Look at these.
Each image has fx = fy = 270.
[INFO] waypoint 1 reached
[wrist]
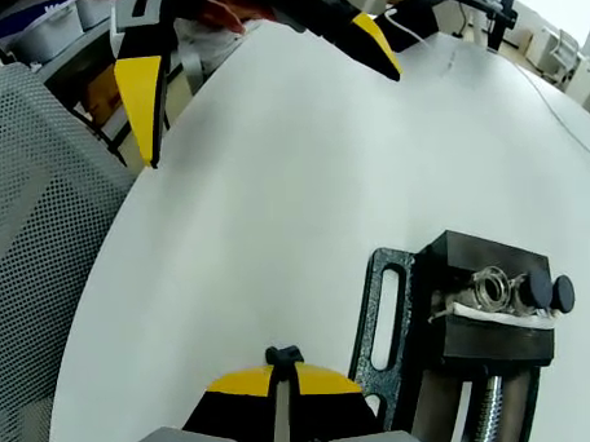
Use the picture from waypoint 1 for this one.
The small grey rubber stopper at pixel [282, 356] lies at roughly 4.8 inches from the camera.
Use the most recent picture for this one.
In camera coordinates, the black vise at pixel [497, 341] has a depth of 3.5 inches.
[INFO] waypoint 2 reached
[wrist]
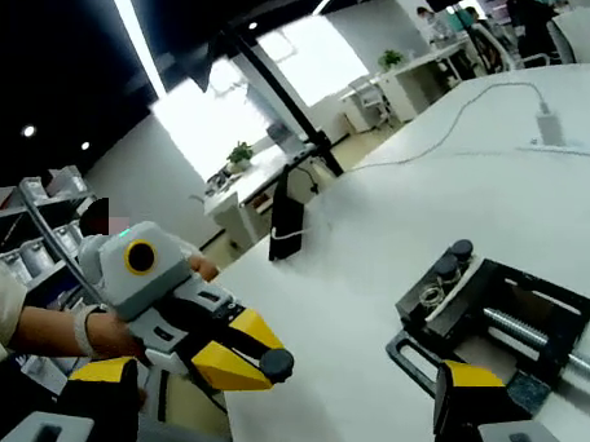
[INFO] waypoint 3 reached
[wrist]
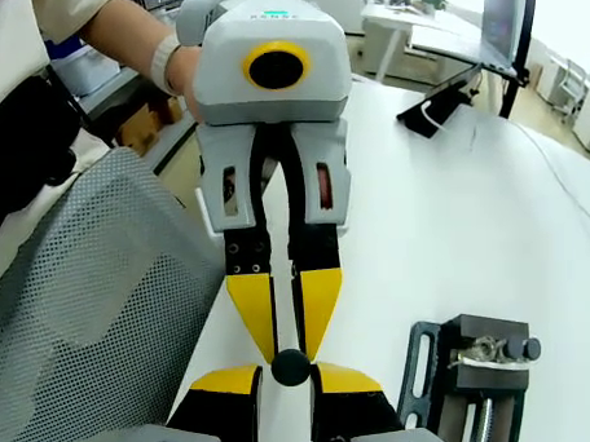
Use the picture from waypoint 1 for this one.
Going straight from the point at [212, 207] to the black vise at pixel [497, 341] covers 7.2 inches.
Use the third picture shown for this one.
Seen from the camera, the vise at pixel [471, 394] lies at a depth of 5.8 inches.
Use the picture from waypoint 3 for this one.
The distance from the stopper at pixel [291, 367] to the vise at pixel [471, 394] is 6.2 inches.
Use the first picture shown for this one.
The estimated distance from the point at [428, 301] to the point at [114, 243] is 8.0 inches.
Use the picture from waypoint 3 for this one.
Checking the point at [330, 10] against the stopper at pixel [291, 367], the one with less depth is the stopper at pixel [291, 367].
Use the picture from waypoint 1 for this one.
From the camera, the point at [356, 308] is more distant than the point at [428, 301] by 0.9 inches.
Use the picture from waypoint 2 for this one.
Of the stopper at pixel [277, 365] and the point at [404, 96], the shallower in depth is the stopper at pixel [277, 365].
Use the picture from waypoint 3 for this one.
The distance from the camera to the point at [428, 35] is 22.0 inches.
